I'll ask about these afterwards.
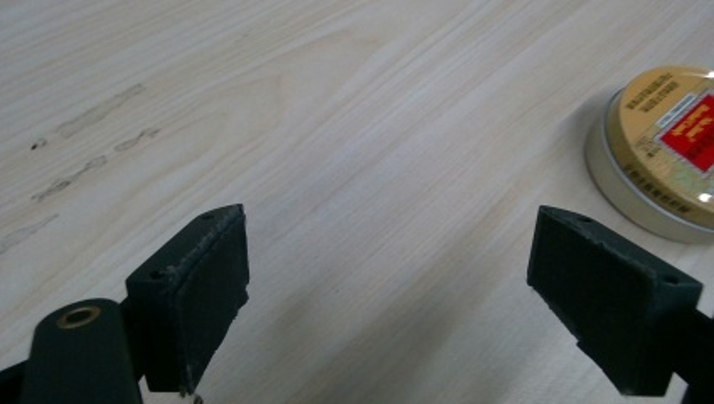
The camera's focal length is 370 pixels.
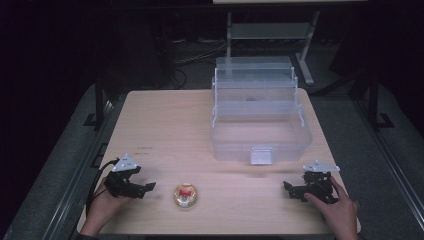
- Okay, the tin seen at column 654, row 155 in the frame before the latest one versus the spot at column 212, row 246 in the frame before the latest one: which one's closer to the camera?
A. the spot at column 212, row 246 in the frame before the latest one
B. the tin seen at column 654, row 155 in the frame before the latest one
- A.
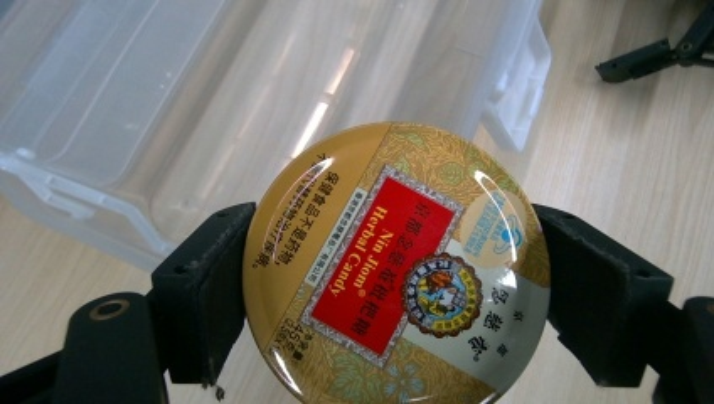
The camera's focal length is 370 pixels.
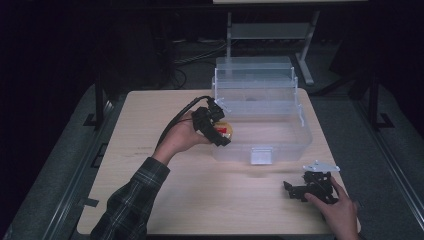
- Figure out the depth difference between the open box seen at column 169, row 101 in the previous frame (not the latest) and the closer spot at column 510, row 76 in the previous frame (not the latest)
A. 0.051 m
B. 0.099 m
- B.
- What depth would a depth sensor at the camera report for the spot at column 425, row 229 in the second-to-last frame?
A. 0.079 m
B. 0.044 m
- A.
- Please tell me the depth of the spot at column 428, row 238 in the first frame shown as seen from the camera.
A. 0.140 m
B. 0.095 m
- A.
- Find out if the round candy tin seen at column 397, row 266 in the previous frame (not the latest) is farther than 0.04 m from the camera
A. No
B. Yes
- B.
